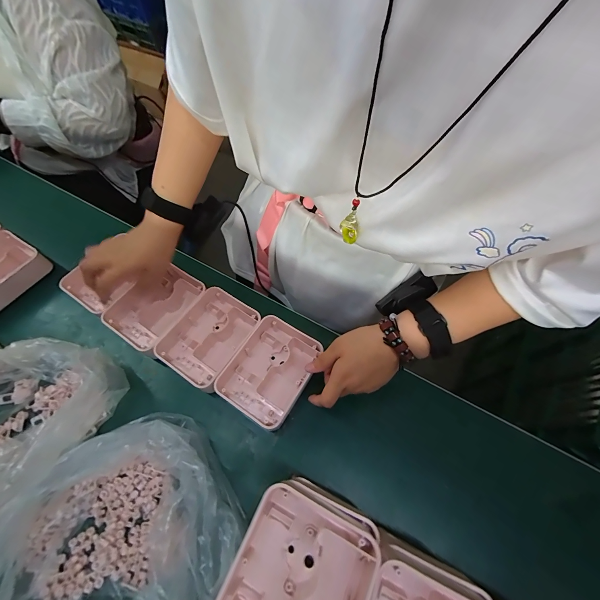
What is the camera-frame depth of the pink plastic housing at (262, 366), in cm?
39.8
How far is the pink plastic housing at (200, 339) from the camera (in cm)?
42.3
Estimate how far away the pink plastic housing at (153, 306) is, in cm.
44.0
